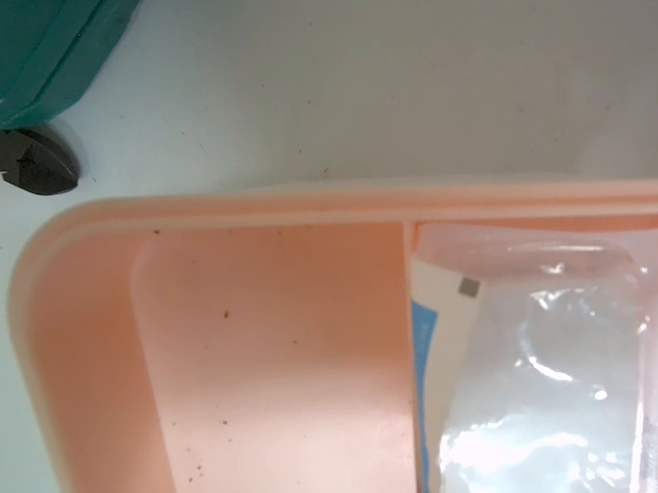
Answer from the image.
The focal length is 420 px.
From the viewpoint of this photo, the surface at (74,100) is 0.227 metres away.
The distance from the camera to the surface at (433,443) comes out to 0.073 metres.
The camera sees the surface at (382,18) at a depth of 0.186 metres.
